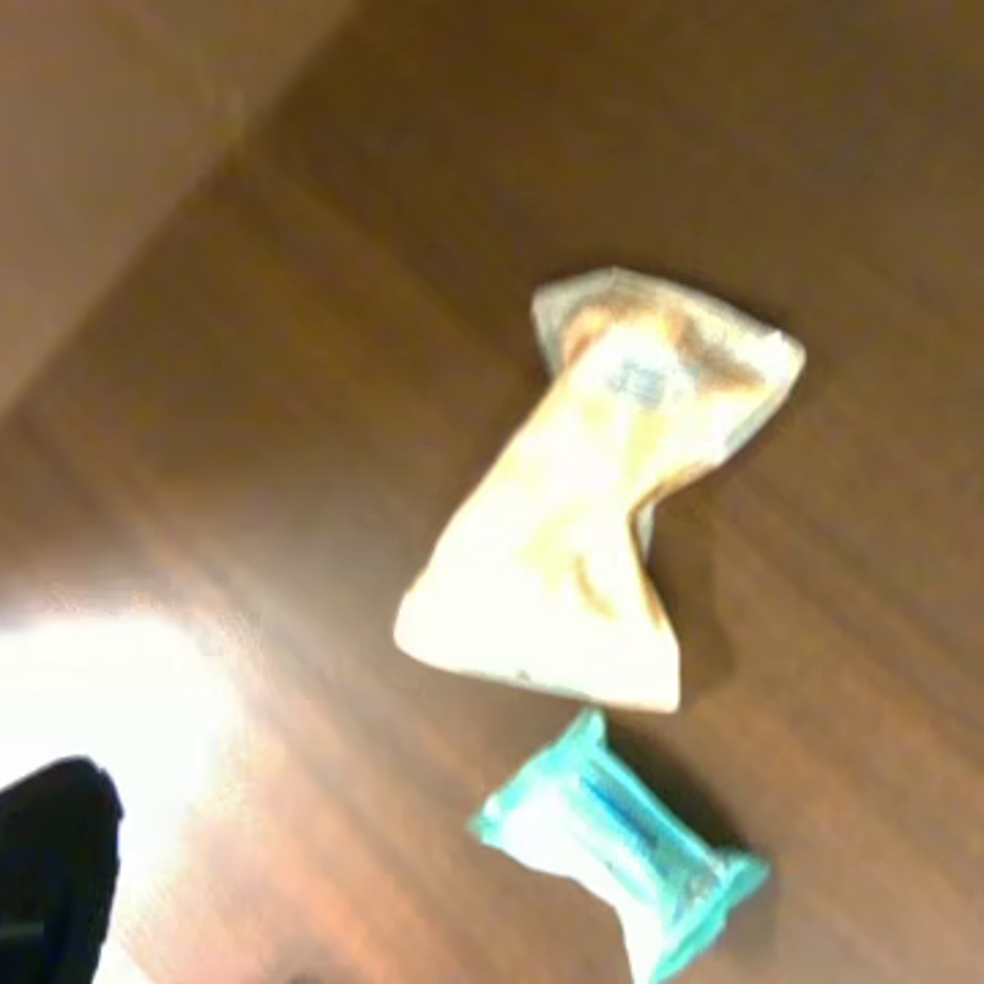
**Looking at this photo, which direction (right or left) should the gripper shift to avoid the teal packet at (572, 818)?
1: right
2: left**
1

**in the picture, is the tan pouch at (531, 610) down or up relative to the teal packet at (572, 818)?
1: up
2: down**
1

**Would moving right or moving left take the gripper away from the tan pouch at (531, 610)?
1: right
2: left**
1

